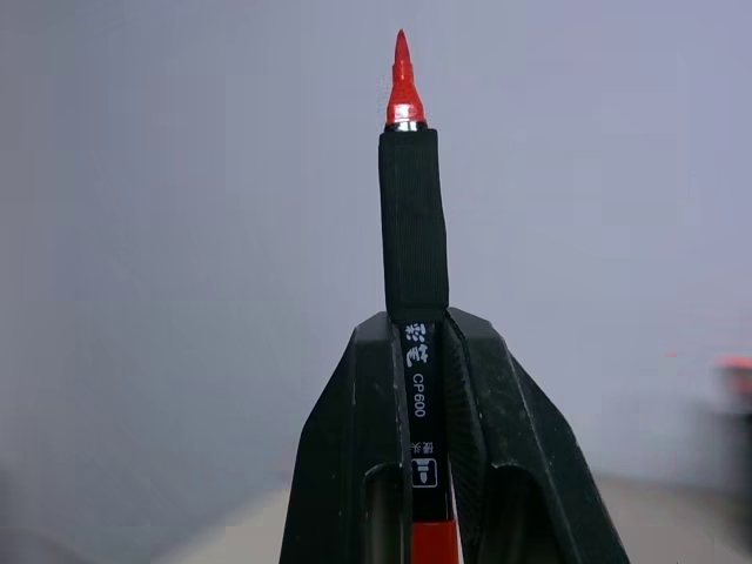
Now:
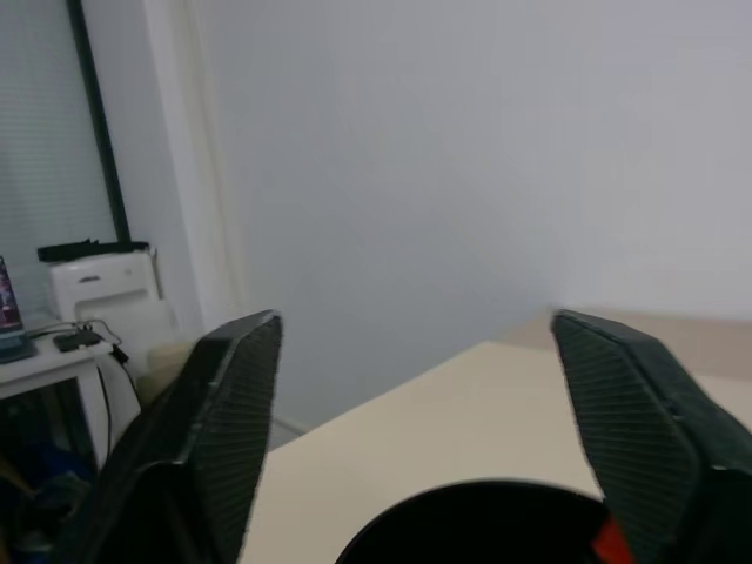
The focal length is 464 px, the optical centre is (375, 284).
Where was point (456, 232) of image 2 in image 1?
[274, 341]
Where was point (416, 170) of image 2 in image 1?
[236, 273]
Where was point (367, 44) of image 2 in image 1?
[195, 136]
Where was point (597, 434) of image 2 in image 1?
on the gripper
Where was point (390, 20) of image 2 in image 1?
[220, 119]
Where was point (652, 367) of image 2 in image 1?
on the gripper
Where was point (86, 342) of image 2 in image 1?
out of view
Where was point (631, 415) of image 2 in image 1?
on the gripper
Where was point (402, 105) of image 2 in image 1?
[226, 204]
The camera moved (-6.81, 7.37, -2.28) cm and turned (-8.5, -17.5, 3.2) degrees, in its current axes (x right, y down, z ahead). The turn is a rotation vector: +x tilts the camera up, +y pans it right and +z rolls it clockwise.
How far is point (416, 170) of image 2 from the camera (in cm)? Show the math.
Match in image 1: (236, 273)
Lens distortion: small
With the camera's turn undone = (236, 273) rotated by (8.5, 17.5, -3.2) degrees = (379, 209)
Disparity in y = 209 − 170 = 39 px
Pixels from centre = 209 − 284 = -75 px
Depth = (focal length × move down − pixels from centre × move ahead) ÷ disparity = (464 × 7.37 − (-75) × (-2.28)) ÷ 39 = (3419.68 − 171) ÷ 39 = 3248.68 ÷ 39 = 83.3 cm
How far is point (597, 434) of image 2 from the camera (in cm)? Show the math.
Match in image 1: it moves with the camera, so can't triangulate
Depth by eye ≈ 8.3 cm
